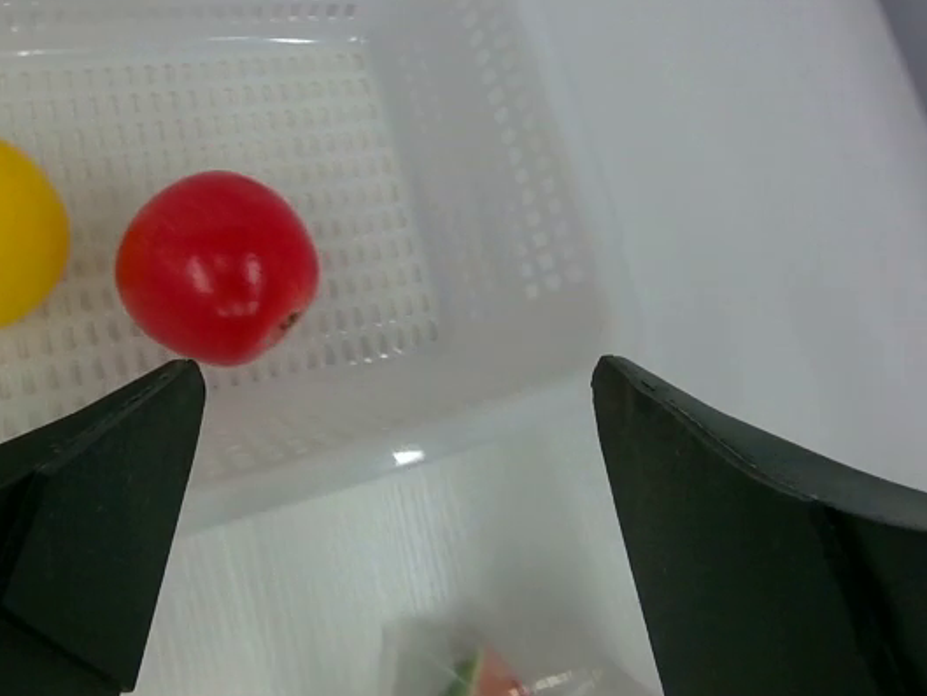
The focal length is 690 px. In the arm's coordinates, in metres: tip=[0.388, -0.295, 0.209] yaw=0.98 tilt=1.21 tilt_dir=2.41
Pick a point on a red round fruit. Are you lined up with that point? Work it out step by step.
Red round fruit: at (216, 256)
Spot straight below the gripper: (291, 434)
Error right in the image: about -0.034 m
Error up in the image: about 0.060 m
Image right, in the arm's axes = (cos(yaw), sin(yaw)) = (cos(0.98), sin(0.98)) = (0.557, 0.830)
Image up, in the arm's axes = (-sin(yaw), cos(yaw)) = (-0.830, 0.557)
Move = error right * image right + error up * image up = -0.034 * (0.557, 0.830) + 0.060 * (-0.830, 0.557) = (-0.069, 0.005) m
New position = tip + move = (0.388, -0.295) + (-0.069, 0.005) = (0.319, -0.290) m
Distance to move = sqrt((-0.069)^2 + 0.005^2) = 0.069 m
Lined up (within 0.02 m)? 0.069 >= 0.02, so no
